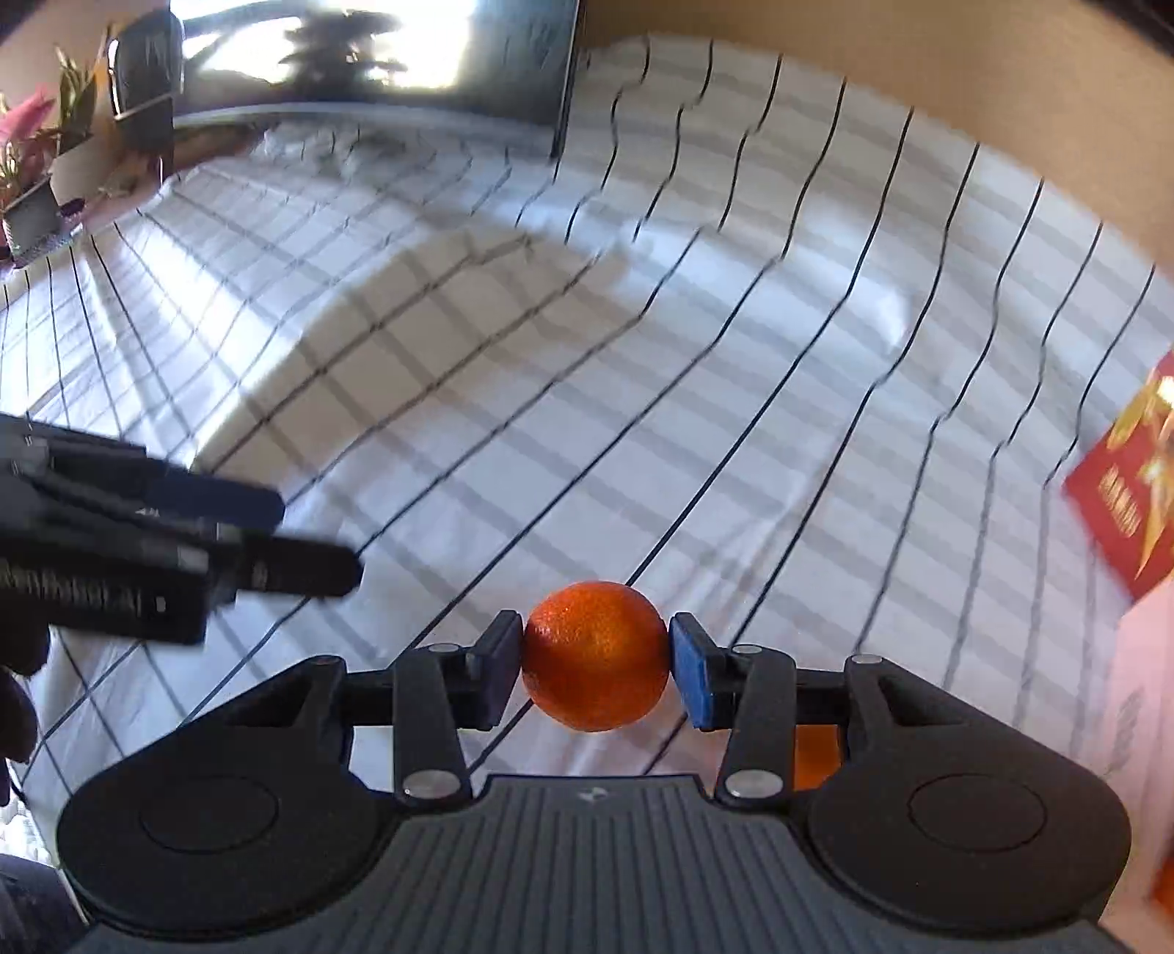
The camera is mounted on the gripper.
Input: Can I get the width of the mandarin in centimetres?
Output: About 3 cm.
